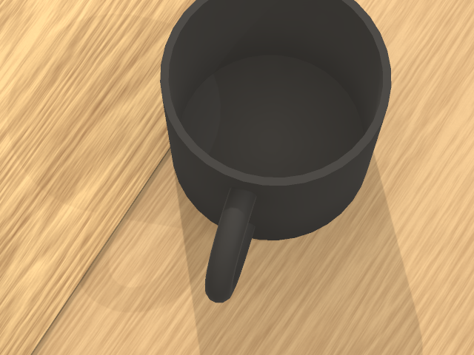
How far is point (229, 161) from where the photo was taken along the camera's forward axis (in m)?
0.51

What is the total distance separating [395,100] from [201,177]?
11.0 cm

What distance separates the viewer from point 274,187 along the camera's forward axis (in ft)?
1.44

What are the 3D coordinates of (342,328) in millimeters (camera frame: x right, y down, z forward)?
(42, 60, 499)

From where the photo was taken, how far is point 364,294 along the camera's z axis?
50.3cm

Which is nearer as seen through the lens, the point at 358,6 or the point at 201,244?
the point at 358,6

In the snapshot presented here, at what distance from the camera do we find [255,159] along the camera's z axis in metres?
0.51

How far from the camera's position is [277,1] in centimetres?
47.7

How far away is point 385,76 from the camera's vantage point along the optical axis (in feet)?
1.47

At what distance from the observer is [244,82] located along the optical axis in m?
0.52

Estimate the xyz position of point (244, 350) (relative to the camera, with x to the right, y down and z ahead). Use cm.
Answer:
(0.3, 6.9, 49.6)

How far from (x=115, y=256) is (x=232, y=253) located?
8.3 centimetres

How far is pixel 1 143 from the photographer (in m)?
0.52

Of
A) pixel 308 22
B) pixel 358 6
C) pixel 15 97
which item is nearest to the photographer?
pixel 358 6

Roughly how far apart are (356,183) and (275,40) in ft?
0.23

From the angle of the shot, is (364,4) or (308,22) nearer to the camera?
(308,22)

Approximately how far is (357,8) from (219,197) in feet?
0.28

